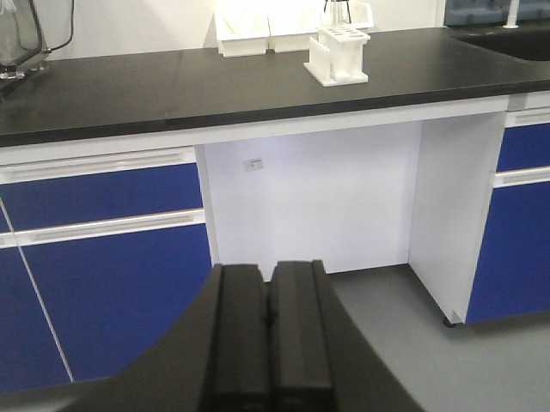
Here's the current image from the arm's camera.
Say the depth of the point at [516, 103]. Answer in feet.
2.9 feet

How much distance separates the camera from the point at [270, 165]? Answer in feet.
4.3 feet

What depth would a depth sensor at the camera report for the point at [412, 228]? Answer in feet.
4.8 feet

